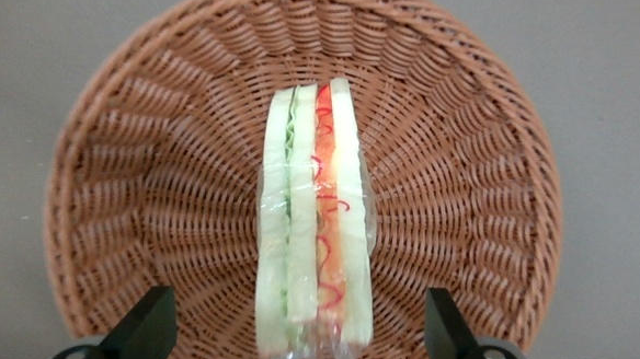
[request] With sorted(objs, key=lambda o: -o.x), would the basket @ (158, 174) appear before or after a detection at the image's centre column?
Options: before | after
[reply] after
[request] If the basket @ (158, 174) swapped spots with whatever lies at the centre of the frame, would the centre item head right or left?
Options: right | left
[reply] left
